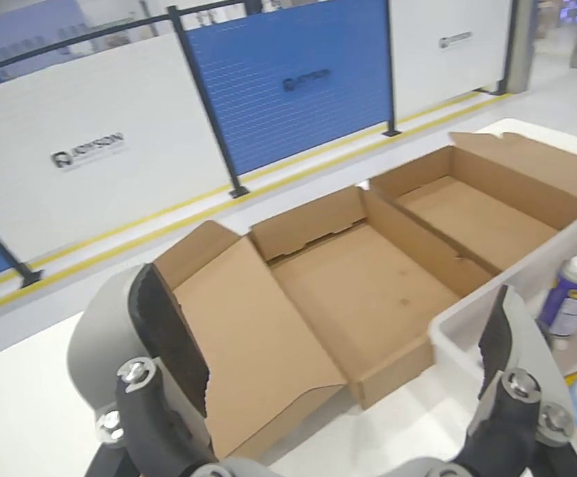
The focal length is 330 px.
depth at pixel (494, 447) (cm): 6.1
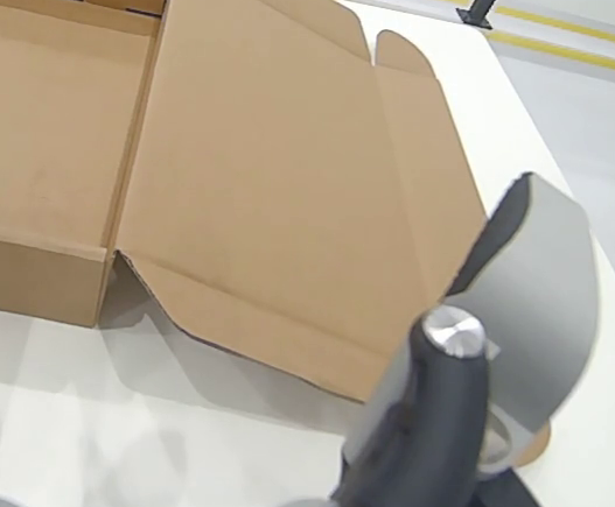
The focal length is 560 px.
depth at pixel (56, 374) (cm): 26.8
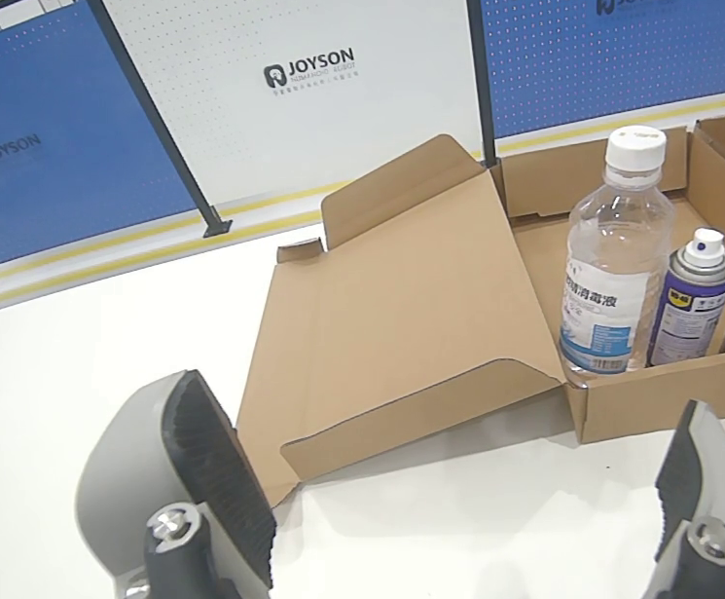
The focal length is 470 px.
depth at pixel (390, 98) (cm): 236.6
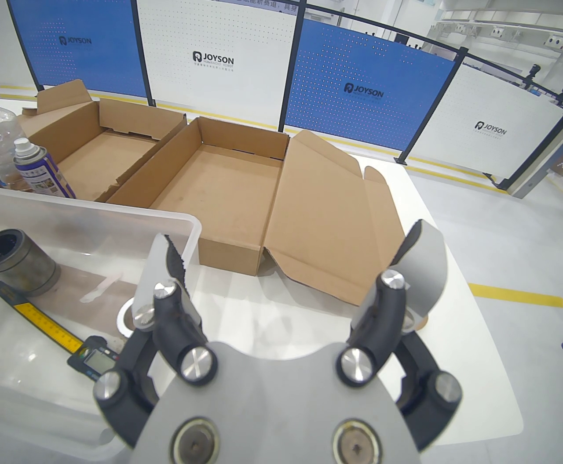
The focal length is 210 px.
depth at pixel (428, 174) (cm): 222.8
